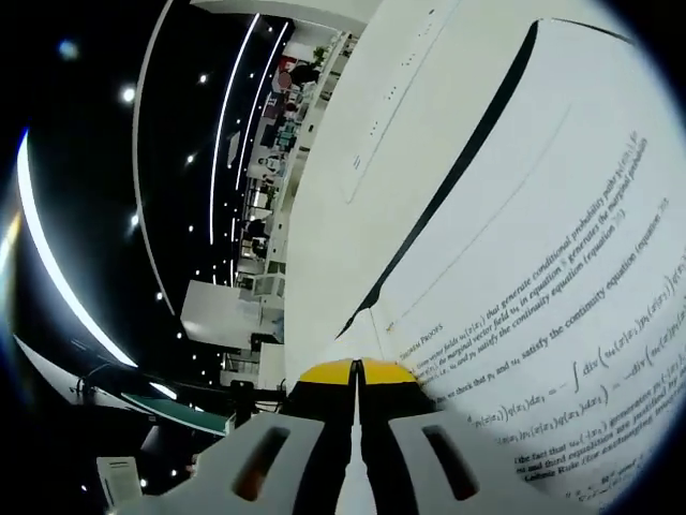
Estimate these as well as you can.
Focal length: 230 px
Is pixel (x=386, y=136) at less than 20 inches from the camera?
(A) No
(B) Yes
B
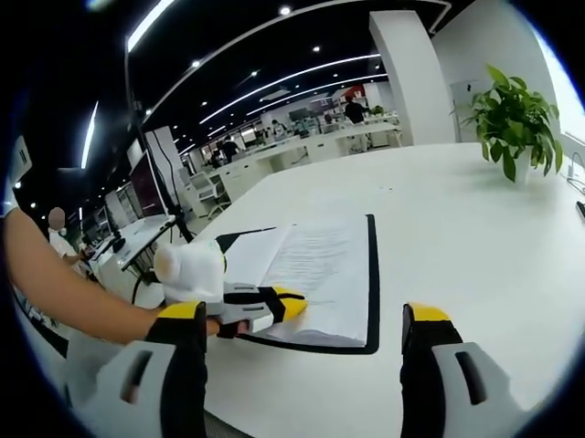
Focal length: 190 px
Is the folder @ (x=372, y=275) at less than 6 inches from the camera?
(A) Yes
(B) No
B
